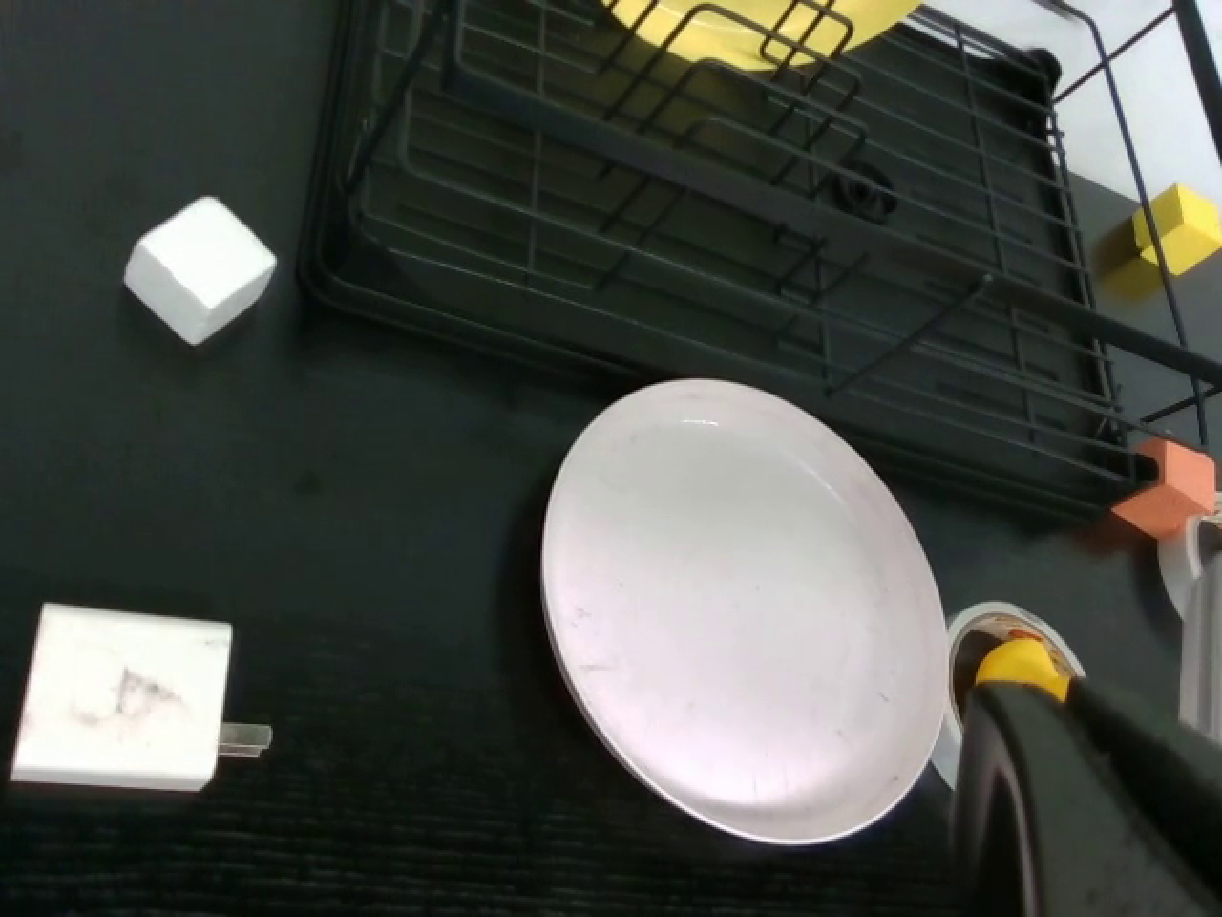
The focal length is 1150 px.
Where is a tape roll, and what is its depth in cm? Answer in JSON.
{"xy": [969, 627], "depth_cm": 53.3}
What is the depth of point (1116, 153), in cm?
75.0
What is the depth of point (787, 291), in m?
0.581
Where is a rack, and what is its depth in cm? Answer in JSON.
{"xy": [764, 213], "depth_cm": 41.6}
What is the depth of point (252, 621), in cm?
39.4
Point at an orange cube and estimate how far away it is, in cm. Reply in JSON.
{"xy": [1165, 488], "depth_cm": 60.9}
